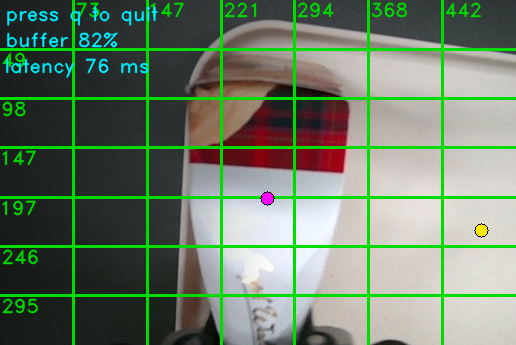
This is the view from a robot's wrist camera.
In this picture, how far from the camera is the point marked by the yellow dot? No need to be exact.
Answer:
21 centimetres
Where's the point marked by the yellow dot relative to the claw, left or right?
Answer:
right
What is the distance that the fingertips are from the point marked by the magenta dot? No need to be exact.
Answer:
6 centimetres
